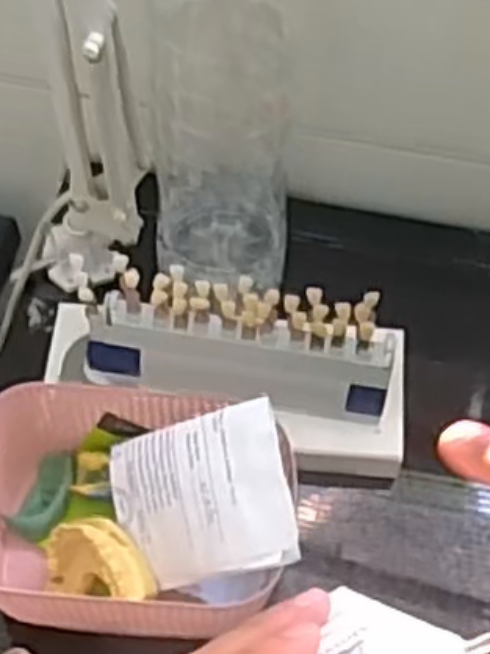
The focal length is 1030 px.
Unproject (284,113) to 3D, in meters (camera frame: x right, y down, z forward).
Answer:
(0.022, -0.118, 0.571)

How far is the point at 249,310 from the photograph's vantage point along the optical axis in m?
0.573

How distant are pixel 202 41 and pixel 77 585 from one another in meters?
0.297

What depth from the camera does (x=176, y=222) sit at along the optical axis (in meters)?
0.689

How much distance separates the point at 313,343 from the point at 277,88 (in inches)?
5.60

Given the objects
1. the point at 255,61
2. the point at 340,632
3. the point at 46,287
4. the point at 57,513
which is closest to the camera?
the point at 340,632

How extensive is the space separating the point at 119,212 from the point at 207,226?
0.402ft

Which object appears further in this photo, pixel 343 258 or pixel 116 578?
pixel 343 258

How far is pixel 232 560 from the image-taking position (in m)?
0.516

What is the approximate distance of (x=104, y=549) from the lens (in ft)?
1.787

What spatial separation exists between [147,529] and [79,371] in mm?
124

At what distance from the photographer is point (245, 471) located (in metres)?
0.521

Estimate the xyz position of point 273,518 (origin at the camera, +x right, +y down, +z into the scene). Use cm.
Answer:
(1.4, 9.5, 50.9)

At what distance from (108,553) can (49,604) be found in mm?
40

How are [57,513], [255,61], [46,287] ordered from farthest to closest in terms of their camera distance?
[46,287]
[57,513]
[255,61]

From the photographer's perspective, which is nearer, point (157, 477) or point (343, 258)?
point (157, 477)

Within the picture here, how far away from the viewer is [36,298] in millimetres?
709

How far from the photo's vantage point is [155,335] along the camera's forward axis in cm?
60.3

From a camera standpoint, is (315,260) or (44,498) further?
(315,260)

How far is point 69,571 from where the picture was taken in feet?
1.852

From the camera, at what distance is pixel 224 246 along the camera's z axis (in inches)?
27.88

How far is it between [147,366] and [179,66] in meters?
0.176

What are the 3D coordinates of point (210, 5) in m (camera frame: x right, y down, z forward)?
(-0.016, -0.152, 0.492)
